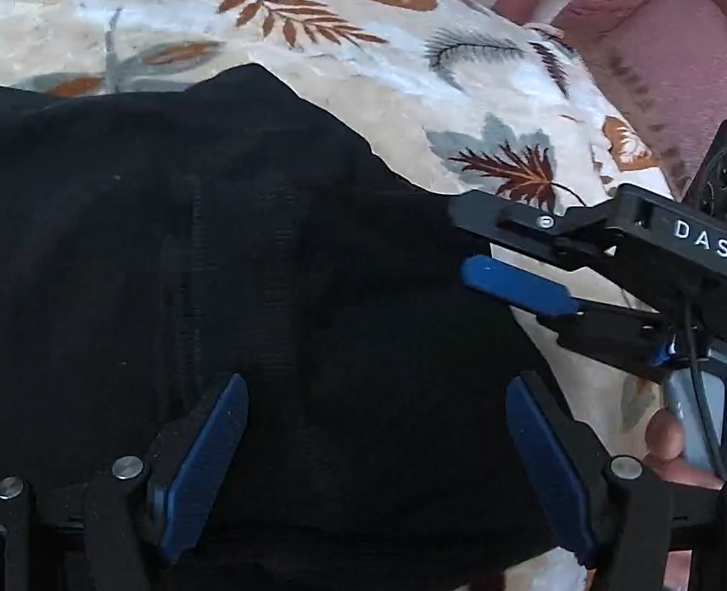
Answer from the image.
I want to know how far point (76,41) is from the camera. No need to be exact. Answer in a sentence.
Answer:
The camera is separated from point (76,41) by 17cm.
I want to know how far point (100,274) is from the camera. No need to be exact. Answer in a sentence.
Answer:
The camera is separated from point (100,274) by 12cm.
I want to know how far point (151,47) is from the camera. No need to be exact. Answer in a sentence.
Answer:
The camera is separated from point (151,47) by 19cm.
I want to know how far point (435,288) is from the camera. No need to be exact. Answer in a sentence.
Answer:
The camera is separated from point (435,288) by 18cm.
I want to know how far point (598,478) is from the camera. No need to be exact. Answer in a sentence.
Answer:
The camera is separated from point (598,478) by 7cm.
